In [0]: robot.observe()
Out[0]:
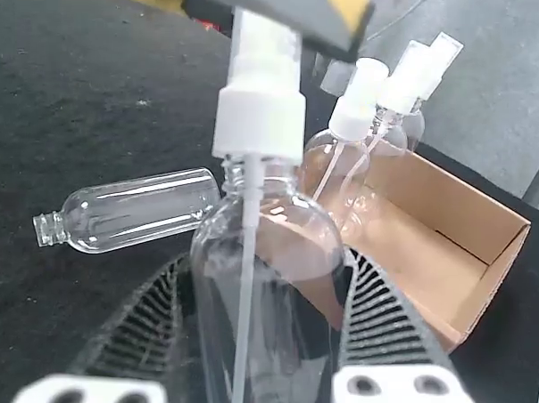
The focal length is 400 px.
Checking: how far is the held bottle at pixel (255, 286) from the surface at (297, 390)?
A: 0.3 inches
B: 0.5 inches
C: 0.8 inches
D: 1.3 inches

D

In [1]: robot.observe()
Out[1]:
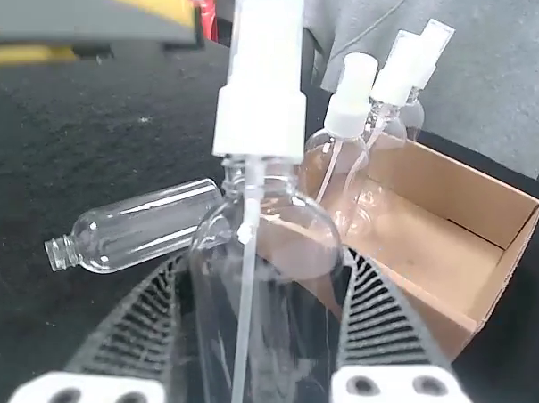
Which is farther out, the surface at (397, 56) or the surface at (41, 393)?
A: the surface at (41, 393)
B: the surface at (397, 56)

B

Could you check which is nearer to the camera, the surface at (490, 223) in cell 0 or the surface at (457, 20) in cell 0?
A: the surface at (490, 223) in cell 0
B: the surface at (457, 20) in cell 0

A

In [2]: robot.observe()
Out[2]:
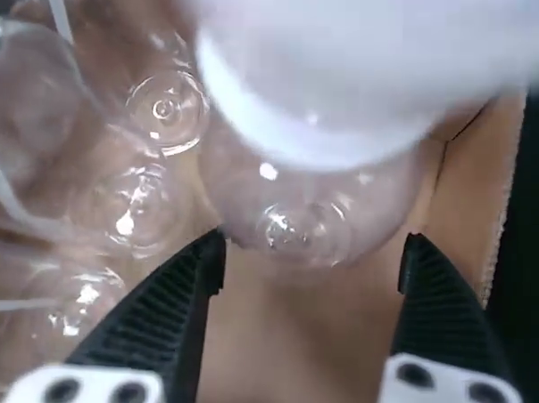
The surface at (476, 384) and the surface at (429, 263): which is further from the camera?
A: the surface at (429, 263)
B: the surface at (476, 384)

A

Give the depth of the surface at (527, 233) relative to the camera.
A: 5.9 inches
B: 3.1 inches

A

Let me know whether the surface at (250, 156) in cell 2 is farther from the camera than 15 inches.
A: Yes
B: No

B

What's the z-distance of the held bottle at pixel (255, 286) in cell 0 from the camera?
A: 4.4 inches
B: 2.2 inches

A

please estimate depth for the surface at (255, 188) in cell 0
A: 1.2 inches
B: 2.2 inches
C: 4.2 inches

C

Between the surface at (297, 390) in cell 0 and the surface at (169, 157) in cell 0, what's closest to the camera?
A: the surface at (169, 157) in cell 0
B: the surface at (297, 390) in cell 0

B

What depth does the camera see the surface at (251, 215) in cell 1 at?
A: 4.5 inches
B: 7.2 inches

A

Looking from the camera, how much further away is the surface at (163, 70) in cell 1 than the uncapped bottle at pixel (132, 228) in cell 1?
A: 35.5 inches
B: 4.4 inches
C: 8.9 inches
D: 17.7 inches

C

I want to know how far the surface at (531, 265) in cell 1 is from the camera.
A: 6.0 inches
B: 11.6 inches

B

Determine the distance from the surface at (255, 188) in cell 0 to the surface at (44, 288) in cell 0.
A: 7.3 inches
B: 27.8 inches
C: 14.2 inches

A

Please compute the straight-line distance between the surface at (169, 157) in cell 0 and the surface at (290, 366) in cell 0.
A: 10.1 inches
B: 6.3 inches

A

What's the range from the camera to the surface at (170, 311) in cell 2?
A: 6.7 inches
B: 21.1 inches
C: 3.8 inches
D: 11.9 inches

C

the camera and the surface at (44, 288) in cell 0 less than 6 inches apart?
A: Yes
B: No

B

